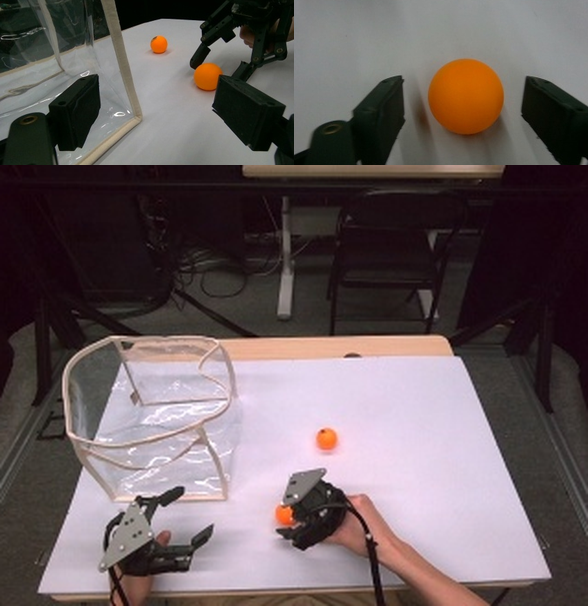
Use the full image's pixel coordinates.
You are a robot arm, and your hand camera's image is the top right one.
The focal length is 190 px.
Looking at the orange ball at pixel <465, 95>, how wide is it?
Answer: 3.7 cm
